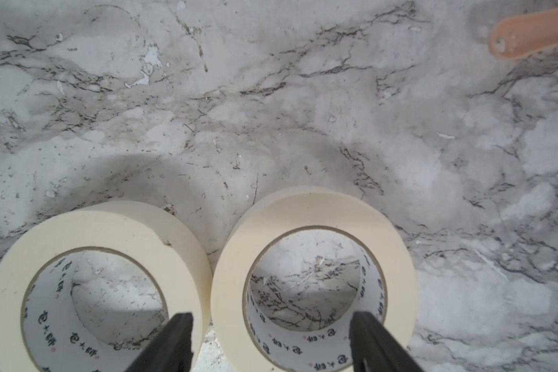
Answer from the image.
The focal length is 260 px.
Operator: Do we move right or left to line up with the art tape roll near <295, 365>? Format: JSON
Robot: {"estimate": "right"}
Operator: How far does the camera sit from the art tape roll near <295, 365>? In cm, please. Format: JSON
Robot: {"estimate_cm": 14.9}
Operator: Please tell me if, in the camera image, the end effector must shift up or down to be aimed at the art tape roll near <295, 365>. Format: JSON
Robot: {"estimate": "down"}
